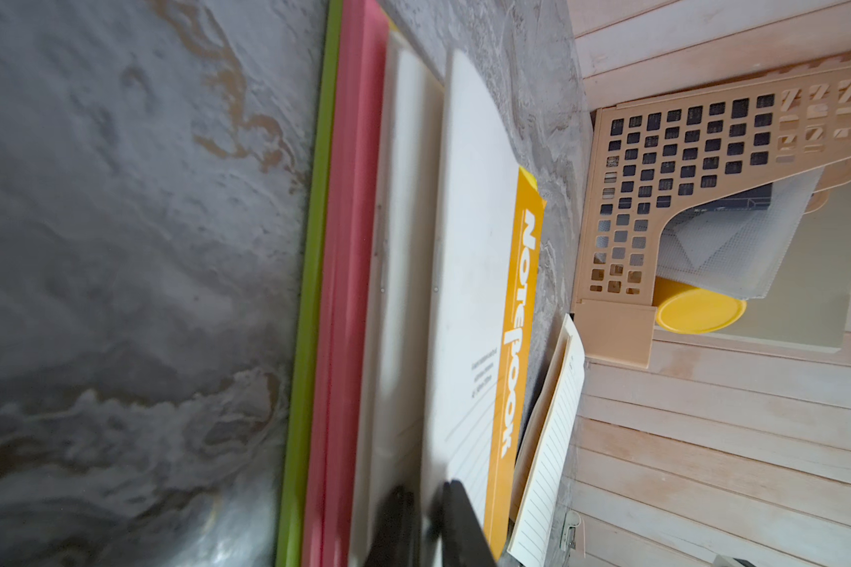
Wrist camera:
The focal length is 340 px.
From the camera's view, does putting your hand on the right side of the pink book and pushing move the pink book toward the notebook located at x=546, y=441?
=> No.
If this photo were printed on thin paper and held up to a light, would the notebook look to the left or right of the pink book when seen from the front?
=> Right.
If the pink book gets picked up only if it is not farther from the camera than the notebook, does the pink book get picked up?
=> Yes.
